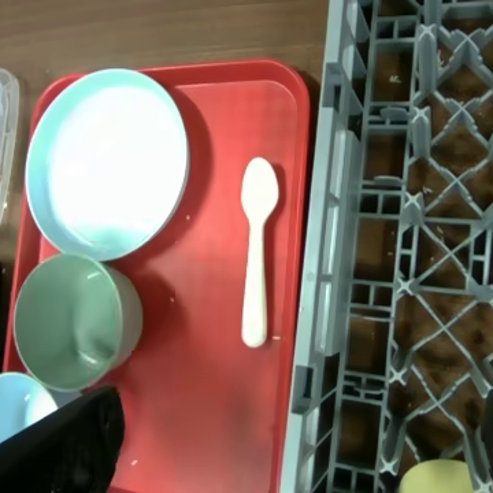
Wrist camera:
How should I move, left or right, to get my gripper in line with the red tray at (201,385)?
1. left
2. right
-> 1.
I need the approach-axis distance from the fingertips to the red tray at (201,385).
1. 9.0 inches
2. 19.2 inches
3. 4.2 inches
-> 1.
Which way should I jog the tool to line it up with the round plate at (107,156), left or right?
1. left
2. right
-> 1.
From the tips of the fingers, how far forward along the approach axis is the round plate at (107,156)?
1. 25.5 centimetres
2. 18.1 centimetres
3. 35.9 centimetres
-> 3.
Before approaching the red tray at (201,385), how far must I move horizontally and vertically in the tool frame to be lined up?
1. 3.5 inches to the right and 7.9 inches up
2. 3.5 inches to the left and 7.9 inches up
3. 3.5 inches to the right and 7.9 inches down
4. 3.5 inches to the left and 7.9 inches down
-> 4.
